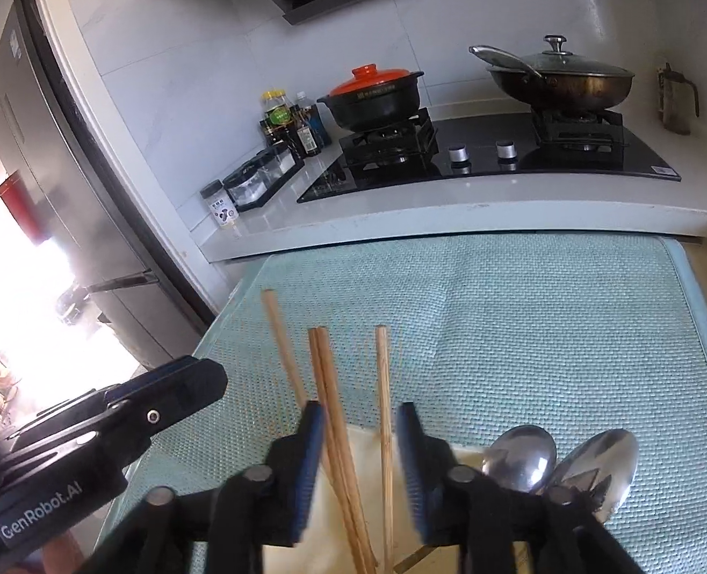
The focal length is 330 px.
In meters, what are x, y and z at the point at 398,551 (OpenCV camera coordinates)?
(0.036, 0.210, 0.200)

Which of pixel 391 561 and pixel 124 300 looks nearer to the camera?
pixel 391 561

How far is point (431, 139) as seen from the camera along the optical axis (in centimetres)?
71.1

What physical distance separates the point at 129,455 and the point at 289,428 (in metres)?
0.285

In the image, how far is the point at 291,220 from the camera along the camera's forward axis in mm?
623

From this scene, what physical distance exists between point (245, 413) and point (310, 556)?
20.4 centimetres

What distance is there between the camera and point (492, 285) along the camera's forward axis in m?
0.395

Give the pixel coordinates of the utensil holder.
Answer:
(310,569)

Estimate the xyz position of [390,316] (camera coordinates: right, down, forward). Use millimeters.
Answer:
(47, 38, 421)

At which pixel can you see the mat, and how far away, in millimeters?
[552, 328], 316 millimeters

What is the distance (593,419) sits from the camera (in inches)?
8.89

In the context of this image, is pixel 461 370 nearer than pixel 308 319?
Yes

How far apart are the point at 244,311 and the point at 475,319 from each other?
37.9 centimetres

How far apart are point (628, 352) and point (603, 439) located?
0.743ft

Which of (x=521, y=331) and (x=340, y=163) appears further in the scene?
(x=340, y=163)

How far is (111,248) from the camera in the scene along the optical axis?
0.787 metres

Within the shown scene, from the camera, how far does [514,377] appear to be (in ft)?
0.962

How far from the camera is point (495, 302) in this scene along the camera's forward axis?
1.225 ft

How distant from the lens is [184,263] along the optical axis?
69.8cm
